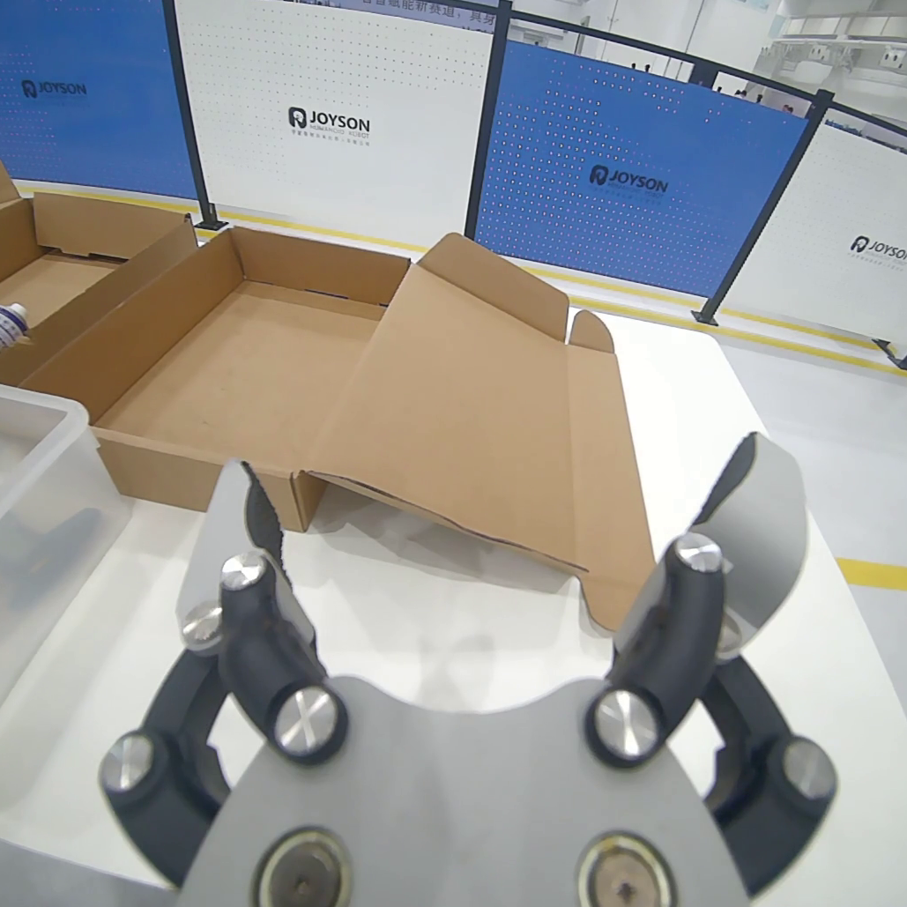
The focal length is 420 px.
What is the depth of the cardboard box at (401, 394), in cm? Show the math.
Actual size: about 48.2 cm
Edges: (110, 314), (634, 459)
Size in pixels = sqrt((634 - 110)^2 + (459 - 314)^2) = 544 px
Depth = focal length * actual size / size in pixels = 420 * 48.2 / 544 = 37.2 cm
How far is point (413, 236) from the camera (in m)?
2.42
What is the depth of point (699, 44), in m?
2.32
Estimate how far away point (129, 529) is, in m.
0.28
